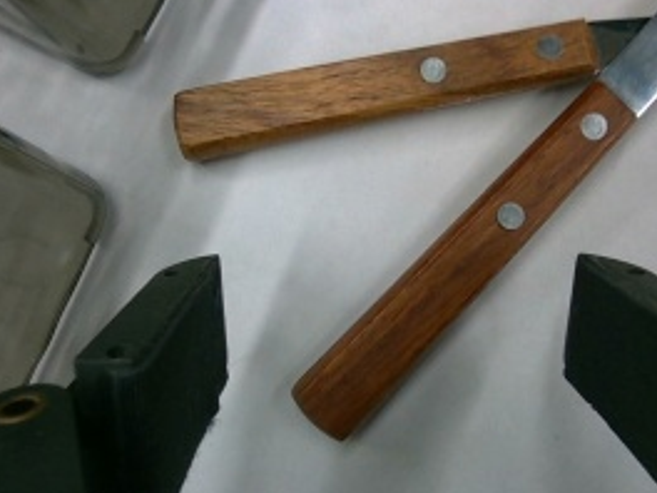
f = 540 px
| length estimate for the riveted wooden handle @ <242, 115> (millimetres) | 97 |
| gripper opening for the riveted wooden handle @ <242, 115> (millimetres) | 14 |
